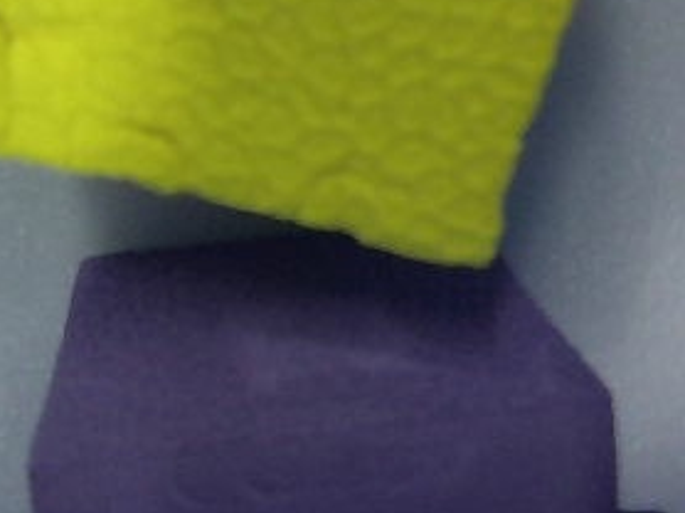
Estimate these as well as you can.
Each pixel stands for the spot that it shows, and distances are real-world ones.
Compute the norm of the vector from point (168, 329) to point (664, 223). -> roughly 8.4 cm
is point (60, 109) further away than 20 cm from cam -> no
Please determine how far apart point (60, 109) and point (567, 326) are. -> roughly 11.0 cm
Camera-to-point (567, 326) range? -> roughly 18.9 cm
Which of these is closer to the viewer: point (664, 223) or point (168, 329)? -> point (168, 329)
Does point (102, 11) lie beyond 7 cm of the camera? -> yes
How far is point (102, 11) located from point (452, 230)? -> roughly 3.8 cm
